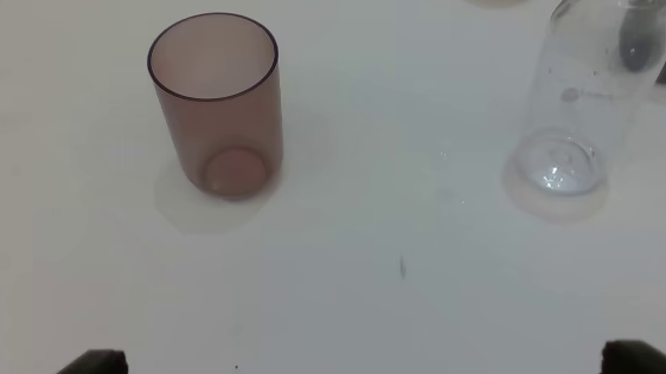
Q1. State whether the pinkish cup lies to the right or left of the bottle as seen in the image.
A1. left

Q2. is a 0.03 m opening between the fingers too small for the pinkish cup? (Y/N)
A2. Y

